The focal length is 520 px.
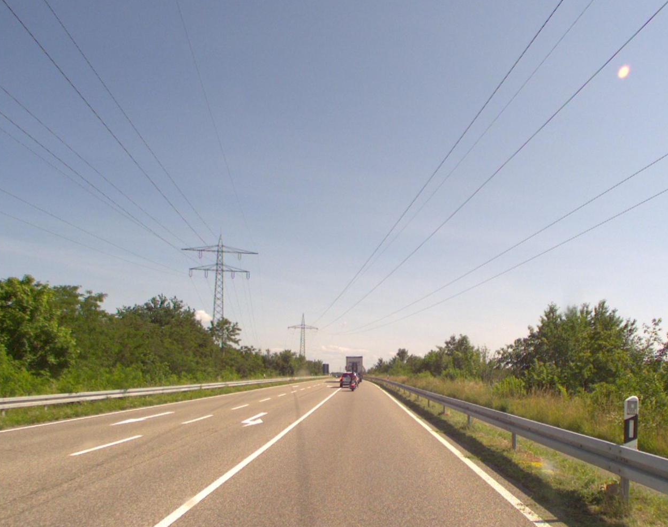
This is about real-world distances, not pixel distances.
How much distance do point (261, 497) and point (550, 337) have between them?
38.6 meters

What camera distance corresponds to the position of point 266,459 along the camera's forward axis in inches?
344

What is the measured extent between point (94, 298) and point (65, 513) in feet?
123

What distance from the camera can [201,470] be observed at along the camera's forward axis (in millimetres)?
7828

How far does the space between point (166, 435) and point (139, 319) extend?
44812 millimetres

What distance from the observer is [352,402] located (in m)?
24.8

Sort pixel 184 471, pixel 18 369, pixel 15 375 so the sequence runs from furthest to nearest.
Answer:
1. pixel 18 369
2. pixel 15 375
3. pixel 184 471

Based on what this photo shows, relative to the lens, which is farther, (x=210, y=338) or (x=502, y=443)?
(x=210, y=338)

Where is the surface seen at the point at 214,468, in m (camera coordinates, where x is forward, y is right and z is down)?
(7.95, -1.91, 3.22)

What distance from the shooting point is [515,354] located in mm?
39281

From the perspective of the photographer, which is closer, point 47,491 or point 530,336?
point 47,491

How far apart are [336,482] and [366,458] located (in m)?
1.88

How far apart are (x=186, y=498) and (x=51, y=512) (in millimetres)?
1430

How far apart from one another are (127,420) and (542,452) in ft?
42.1

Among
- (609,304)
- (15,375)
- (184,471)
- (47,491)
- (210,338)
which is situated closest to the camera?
(47,491)

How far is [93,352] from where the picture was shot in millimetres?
36500

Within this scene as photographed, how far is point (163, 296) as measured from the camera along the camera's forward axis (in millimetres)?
68613

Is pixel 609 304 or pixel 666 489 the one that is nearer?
pixel 666 489

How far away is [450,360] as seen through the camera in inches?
2475

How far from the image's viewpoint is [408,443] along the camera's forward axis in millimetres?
10359

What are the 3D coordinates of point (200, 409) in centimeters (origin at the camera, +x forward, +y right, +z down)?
(2078, -541, 587)

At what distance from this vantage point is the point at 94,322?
37910 mm

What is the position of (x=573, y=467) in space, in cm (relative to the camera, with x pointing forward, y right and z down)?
(756, 381, 315)
